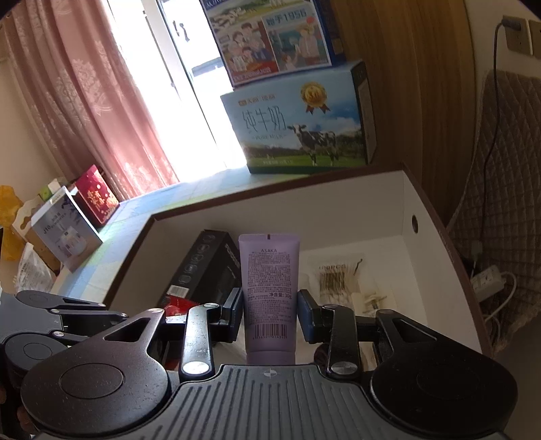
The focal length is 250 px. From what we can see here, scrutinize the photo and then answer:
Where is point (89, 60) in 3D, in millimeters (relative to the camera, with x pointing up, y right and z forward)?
(1102, -1143, 1005)

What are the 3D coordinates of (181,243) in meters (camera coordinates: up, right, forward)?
(-0.013, -0.137, 0.374)

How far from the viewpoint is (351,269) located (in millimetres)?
314

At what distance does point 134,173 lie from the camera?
157.8 cm

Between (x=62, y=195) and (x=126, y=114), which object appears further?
(x=126, y=114)

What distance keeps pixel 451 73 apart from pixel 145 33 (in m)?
1.639

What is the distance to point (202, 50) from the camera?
4.206 ft

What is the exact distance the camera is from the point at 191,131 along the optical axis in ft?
5.225

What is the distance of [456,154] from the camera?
22.98 inches

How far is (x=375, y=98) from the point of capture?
517mm

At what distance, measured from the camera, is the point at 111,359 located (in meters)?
0.052

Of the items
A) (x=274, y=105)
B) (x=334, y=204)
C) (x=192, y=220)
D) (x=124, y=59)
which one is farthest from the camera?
(x=124, y=59)

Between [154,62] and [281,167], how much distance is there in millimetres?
1381

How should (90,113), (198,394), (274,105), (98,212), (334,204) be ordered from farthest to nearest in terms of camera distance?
(90,113)
(98,212)
(274,105)
(334,204)
(198,394)

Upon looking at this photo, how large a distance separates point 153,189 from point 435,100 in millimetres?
1745

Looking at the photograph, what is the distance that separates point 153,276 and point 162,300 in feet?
0.246

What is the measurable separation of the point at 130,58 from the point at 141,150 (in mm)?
636

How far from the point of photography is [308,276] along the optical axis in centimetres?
32.8

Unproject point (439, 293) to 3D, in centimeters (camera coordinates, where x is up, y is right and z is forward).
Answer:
(-5.4, 15.4, 18.9)

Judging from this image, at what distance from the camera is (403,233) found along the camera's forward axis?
0.310 m

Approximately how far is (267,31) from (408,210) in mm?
386

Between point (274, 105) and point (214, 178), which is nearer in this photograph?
point (274, 105)
